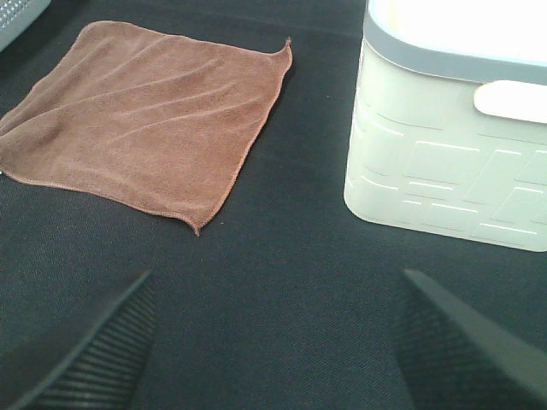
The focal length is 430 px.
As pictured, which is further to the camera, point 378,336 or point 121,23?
point 121,23

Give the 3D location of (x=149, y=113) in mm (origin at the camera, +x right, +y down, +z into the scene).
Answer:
(-154, -95, 529)

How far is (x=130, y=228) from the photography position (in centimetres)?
42.2

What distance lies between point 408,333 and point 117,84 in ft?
1.771

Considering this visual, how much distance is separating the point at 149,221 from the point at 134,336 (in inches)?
13.40

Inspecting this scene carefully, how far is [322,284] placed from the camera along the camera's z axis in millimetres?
393

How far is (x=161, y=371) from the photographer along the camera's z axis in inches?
13.38

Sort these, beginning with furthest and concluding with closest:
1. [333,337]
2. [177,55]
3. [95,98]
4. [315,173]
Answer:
[177,55] > [95,98] > [315,173] > [333,337]

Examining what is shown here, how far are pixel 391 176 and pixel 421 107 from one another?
0.079 meters

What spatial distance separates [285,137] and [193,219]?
157 millimetres

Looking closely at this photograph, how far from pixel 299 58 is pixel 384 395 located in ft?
1.485

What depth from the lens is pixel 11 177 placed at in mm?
457

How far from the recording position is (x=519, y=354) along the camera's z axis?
0.251 ft

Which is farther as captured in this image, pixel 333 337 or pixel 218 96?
pixel 218 96

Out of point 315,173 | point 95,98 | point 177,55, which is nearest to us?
point 315,173

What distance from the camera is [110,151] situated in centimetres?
48.6

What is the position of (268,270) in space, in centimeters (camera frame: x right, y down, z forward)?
(-0.5, 7.5, 40.0)

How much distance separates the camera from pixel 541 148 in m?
0.324

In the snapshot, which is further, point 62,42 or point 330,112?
point 62,42

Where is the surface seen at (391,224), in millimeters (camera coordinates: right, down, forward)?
(120, 34, 434)

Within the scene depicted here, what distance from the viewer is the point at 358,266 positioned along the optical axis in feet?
1.334

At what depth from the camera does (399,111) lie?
0.330 m

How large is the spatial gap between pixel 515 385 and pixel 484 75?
265 millimetres
